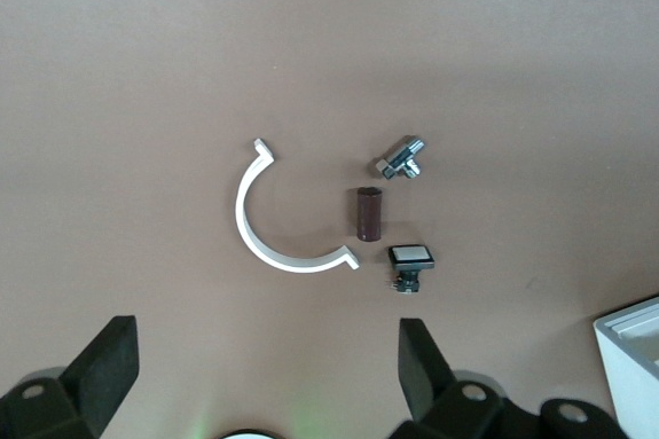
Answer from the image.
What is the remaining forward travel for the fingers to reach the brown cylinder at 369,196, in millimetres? About 354 millimetres
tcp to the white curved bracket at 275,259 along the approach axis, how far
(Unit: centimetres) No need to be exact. About 38 centimetres
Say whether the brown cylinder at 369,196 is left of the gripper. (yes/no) No
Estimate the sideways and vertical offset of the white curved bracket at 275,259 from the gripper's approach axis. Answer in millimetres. Left 15 millimetres and down 74 millimetres
